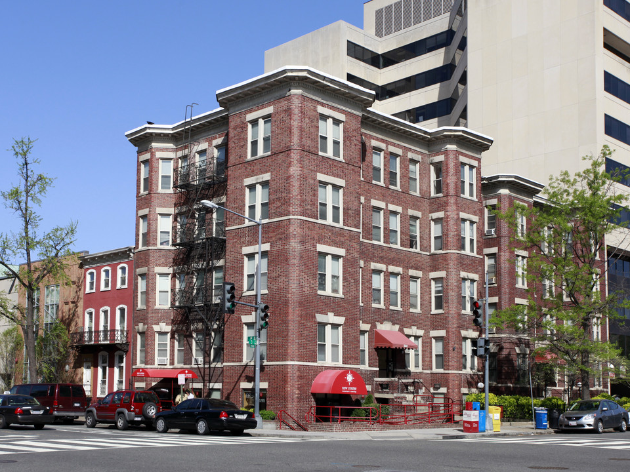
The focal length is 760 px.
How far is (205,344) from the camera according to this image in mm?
41717

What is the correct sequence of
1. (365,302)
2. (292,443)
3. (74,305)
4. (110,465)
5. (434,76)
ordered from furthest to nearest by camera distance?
(434,76)
(74,305)
(365,302)
(292,443)
(110,465)

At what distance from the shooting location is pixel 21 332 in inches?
2348

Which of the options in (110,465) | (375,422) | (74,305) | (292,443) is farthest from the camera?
(74,305)

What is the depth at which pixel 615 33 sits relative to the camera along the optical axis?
204 feet

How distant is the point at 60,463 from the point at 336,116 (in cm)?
2559

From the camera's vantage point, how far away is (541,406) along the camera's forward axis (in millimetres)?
43034

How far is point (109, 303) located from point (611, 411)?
31.6 meters

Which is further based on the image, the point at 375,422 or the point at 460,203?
the point at 460,203

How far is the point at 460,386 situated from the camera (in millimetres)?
43711

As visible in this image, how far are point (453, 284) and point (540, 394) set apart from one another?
1140 centimetres

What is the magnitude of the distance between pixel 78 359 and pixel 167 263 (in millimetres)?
11991

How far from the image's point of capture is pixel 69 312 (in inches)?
2160

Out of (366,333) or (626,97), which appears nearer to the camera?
(366,333)

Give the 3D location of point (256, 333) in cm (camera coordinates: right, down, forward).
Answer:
(-257, 431, 3370)

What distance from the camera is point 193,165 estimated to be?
145 feet

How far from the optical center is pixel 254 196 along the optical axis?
3908 centimetres

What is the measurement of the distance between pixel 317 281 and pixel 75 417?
14.3m

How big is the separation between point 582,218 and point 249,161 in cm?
1914

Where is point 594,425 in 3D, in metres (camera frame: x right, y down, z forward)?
(12.68, 8.60, 34.53)

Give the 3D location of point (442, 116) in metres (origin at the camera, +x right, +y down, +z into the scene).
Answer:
(12.01, -11.27, 71.63)

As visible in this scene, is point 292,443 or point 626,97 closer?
point 292,443

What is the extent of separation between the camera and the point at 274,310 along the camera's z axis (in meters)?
36.4
